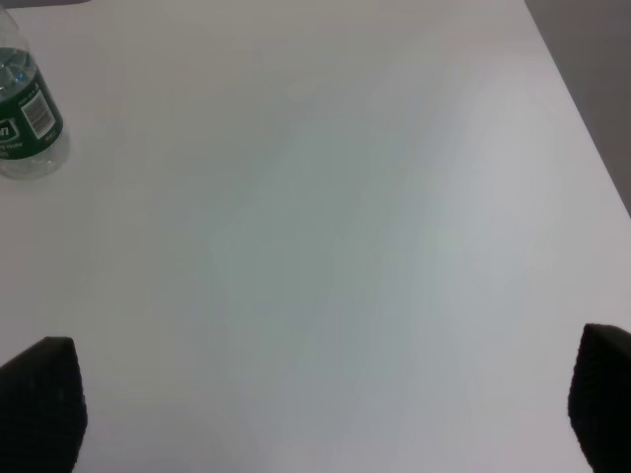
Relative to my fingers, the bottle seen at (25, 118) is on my left.
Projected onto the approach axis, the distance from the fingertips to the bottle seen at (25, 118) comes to 286 mm.
